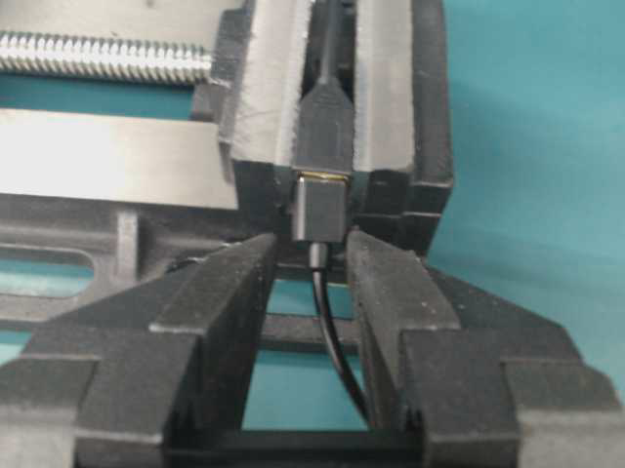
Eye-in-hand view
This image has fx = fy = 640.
less depth (the vise near (265, 79) vs the spot at (189, 329)): spot at (189, 329)
distant one of the spot at (519, 191), the black plug near (319, 207): spot at (519, 191)
the fixed female connector near (324, 128) camera depth (m): 0.172
